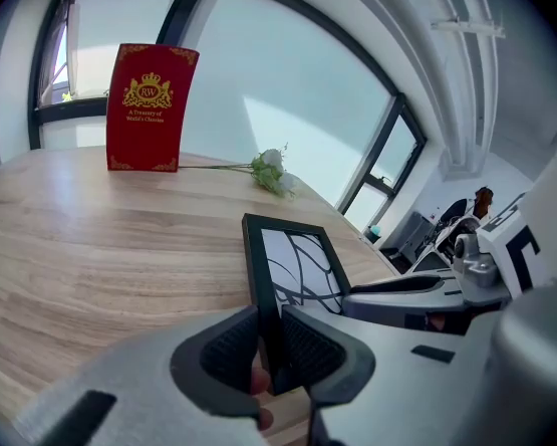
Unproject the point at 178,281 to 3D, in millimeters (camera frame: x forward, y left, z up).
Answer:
(119, 94, -55)

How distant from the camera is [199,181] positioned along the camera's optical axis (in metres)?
0.308

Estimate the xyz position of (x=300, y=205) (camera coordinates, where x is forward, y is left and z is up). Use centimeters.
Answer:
(40.4, -5.9, 4.7)

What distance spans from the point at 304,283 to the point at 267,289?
3.8cm

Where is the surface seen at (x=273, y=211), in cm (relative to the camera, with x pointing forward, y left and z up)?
(31.4, 1.0, 2.4)

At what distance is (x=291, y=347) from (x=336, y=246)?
231mm

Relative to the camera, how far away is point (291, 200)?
0.412 meters

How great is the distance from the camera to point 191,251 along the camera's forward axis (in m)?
0.154

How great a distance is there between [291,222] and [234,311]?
10.3 cm

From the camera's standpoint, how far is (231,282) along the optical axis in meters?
0.143

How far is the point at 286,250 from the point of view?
0.144m

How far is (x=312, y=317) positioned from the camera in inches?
3.21

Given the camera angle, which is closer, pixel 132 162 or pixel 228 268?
pixel 228 268

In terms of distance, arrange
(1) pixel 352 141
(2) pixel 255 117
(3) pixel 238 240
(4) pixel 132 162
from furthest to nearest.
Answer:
(1) pixel 352 141
(2) pixel 255 117
(4) pixel 132 162
(3) pixel 238 240

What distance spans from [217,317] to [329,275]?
0.115 metres

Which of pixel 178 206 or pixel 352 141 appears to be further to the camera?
pixel 352 141

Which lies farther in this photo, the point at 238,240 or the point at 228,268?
the point at 238,240

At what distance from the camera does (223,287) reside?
13.5 cm

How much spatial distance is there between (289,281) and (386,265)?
31.4cm

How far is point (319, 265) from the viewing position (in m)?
0.150

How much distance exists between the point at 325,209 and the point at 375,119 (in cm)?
135.8

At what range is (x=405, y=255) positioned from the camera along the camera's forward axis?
84.76 inches

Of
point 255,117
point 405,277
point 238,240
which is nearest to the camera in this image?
point 405,277
